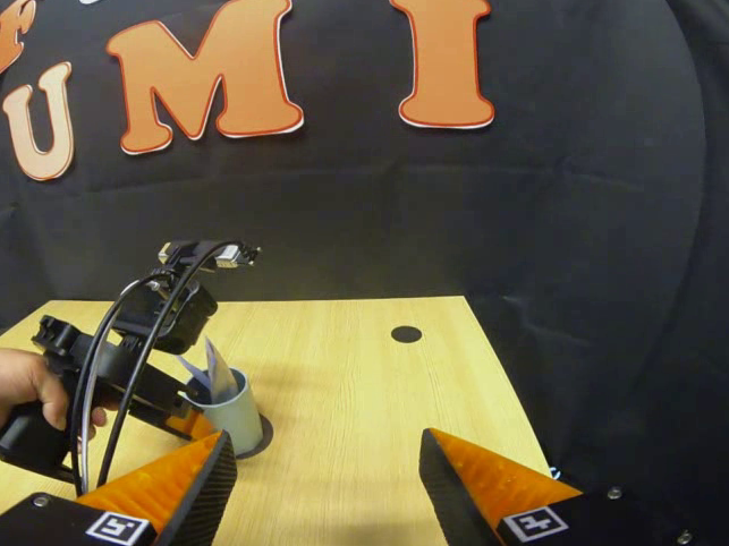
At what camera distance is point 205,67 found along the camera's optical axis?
20.34 inches

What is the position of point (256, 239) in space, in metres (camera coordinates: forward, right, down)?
(0.715, -0.218, -0.079)

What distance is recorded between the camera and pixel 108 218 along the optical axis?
677 mm

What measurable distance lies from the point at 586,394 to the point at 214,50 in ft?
3.759

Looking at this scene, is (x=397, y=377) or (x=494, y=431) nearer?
(x=494, y=431)

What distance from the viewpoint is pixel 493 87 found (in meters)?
0.537

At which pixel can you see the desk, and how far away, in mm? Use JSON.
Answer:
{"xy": [330, 501], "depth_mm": 313}

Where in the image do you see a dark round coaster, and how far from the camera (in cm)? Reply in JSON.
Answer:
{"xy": [260, 436], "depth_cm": 39.5}

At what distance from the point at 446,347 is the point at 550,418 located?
572 mm

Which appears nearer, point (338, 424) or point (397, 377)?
point (338, 424)

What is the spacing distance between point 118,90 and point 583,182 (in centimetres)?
95.9

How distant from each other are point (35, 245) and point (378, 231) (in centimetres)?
93.9

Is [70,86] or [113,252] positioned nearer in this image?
[70,86]

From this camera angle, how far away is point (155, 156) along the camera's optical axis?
0.609 meters

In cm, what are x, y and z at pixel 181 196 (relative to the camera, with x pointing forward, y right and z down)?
(65.9, -36.7, -18.2)

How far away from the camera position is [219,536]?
25.4 cm

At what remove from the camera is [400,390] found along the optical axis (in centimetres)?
49.3

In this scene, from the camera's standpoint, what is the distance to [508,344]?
2.727 ft

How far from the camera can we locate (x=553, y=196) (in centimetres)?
63.6
